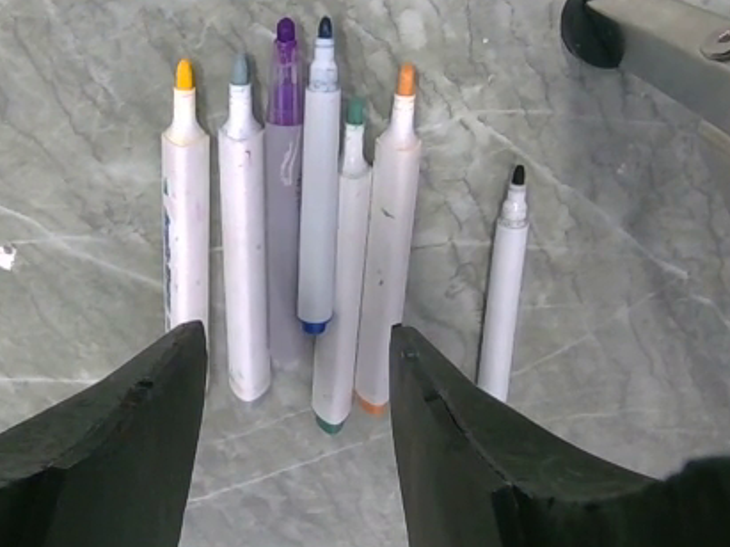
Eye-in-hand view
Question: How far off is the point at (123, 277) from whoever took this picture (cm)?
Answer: About 20.6 cm from the camera.

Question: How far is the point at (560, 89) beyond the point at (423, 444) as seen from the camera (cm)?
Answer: About 8.7 cm.

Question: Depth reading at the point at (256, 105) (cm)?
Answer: 18.2 cm from the camera.

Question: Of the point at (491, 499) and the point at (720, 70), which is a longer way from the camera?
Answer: Probably the point at (720, 70).

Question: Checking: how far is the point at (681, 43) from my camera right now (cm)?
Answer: Looks like 13.0 cm.

